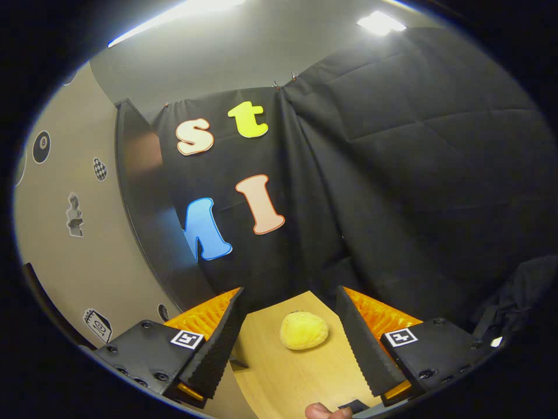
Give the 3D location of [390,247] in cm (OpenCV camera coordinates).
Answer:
(47.8, 18.1, 67.7)

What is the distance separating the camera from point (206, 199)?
790 mm

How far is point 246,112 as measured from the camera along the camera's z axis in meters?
0.91

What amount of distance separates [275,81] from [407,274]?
1520 millimetres

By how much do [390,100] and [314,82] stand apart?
1.471ft

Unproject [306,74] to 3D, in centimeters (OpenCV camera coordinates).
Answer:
(13.8, -88.3, 78.8)

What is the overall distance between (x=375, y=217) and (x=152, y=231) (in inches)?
30.96

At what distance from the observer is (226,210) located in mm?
824

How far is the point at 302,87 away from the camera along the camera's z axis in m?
0.84

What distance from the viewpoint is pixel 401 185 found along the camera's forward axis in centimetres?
60.1

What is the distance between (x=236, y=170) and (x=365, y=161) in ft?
1.95

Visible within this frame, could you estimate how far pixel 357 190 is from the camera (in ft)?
2.47

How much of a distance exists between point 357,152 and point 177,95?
1052 mm

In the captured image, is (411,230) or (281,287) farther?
(281,287)

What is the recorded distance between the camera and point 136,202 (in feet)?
0.94

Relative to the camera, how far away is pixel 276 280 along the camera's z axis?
2.839 feet

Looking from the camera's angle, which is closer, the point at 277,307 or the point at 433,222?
the point at 433,222

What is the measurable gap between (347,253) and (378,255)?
174 mm

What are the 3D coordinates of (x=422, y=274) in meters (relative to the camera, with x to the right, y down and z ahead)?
(0.600, 0.311, 0.564)

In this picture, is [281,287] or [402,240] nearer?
[402,240]

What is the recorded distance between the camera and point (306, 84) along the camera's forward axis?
0.81 metres
